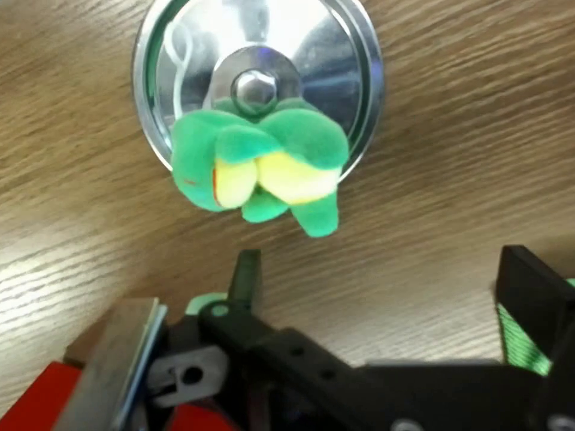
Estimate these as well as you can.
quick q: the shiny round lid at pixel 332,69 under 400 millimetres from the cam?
Yes
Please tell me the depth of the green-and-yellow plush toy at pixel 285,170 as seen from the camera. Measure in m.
Roughly 0.138 metres
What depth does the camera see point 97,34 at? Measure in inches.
Roughly 6.6 inches
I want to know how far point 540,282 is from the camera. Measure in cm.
Roughly 12.5 centimetres
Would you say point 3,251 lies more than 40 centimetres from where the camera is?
No
